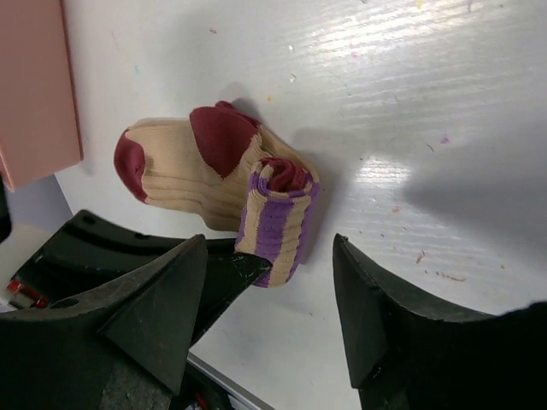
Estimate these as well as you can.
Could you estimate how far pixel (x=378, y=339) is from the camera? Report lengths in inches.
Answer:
3.0
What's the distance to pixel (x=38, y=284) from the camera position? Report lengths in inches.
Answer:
6.6
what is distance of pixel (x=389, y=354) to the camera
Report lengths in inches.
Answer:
2.7
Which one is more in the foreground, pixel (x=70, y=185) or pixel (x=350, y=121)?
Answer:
pixel (x=350, y=121)
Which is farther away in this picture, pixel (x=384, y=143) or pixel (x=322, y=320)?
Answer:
pixel (x=322, y=320)
